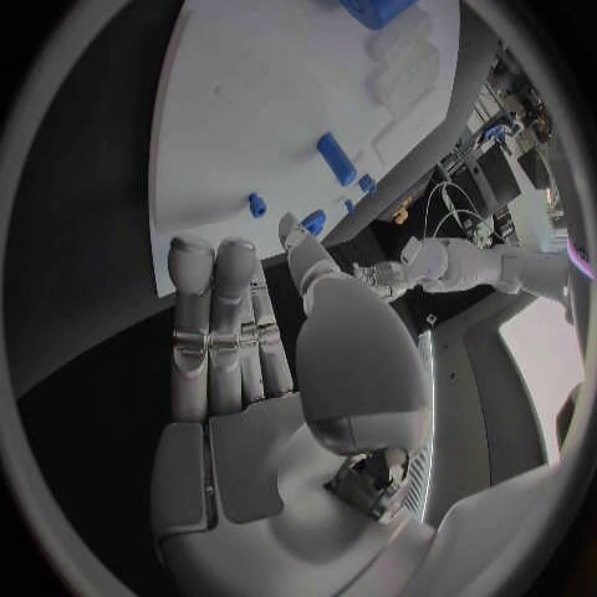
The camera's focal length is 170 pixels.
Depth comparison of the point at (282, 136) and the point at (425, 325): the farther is the point at (425, 325).
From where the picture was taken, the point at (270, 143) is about 9.7 cm away.
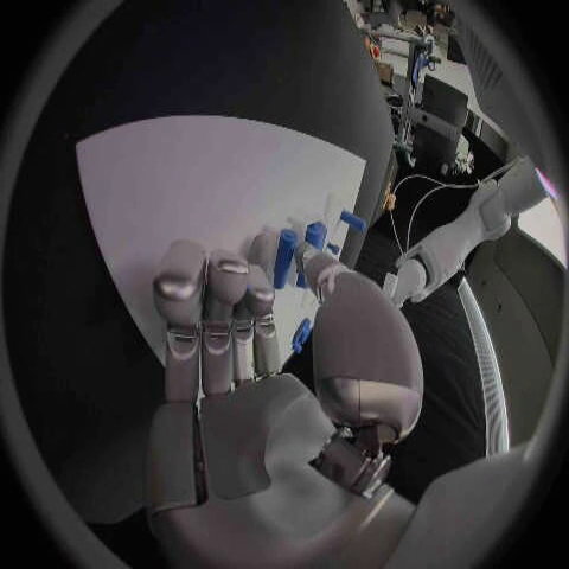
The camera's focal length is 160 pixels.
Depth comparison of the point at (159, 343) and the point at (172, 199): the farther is the point at (159, 343).
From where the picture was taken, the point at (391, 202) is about 155.8 cm away.
